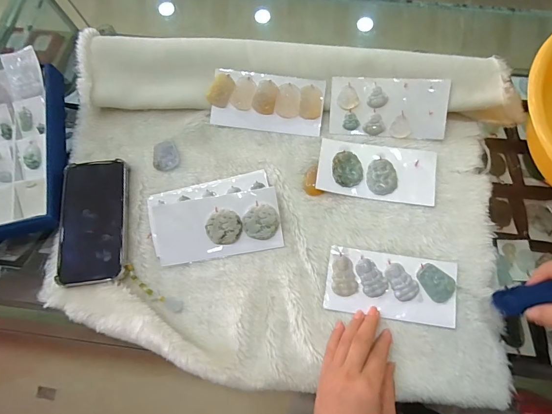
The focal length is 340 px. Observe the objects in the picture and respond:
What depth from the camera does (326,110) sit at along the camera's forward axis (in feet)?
1.556

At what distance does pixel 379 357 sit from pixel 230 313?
17.7cm

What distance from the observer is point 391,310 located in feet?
1.322

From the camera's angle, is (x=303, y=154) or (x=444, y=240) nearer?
(x=444, y=240)

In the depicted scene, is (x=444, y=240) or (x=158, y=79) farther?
(x=158, y=79)

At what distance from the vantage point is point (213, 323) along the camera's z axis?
0.421m

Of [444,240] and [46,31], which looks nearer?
[444,240]

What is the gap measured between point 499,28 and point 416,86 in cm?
35.6

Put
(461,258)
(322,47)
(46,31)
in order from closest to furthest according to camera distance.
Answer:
1. (461,258)
2. (322,47)
3. (46,31)

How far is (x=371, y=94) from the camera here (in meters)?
0.459

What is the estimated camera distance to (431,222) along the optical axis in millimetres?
426

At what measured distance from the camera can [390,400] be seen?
342 mm

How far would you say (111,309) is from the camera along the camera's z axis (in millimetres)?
420

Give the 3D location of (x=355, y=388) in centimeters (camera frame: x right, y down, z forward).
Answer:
(7.6, 17.3, 32.2)

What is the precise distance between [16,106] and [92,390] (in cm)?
146.0

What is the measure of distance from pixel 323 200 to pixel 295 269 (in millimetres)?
97

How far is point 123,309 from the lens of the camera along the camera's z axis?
41.6 cm

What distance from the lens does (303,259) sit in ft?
1.394

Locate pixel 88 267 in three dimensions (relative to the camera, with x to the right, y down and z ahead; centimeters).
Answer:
(-22.8, 7.4, 44.2)

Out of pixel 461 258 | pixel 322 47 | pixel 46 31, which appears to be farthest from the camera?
pixel 46 31

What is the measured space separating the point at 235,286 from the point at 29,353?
145.9 cm

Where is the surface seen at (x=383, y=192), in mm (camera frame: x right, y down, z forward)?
(142, -19, 441)

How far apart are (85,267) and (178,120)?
226 millimetres
